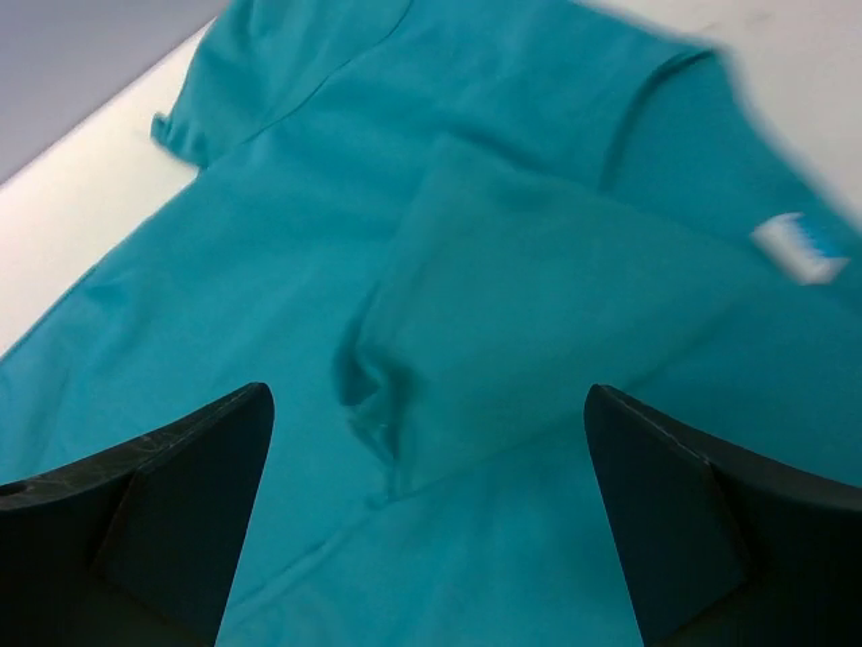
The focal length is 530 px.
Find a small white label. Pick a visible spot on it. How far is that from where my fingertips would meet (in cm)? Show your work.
Where the fingertips would meet: at (417, 388), depth ≈ 14.9 cm
Small white label: at (798, 247), depth ≈ 19.1 cm
Forward = object depth − fingertip depth = 19.1 − 14.9 = 4.2 cm
Right of the fingertips ≈ 13.8 cm
Down from the fingertips ≈ -4.6 cm
Total distance = √(forward² + right² + down²) = √(4.2² + 13.8² + (-4.6)²) = 15.1 cm
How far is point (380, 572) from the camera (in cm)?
23.2
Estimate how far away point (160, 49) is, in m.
0.330
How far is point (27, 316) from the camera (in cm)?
34.6
